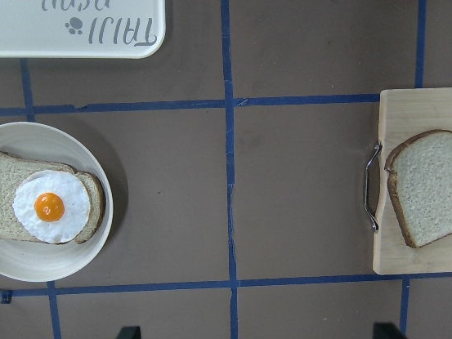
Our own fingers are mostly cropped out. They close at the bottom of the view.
What is the depth gap between the gripper fingertips and the fried egg seen at (x=51, y=206), along the approach direction only (inches)?
Answer:
11.9
The fried egg seen at (x=51, y=206): does the gripper go up or down in its camera picture to point straight at it?
Answer:
up
gripper to the fried egg seen at (x=51, y=206): go left or go right?
Answer:
left
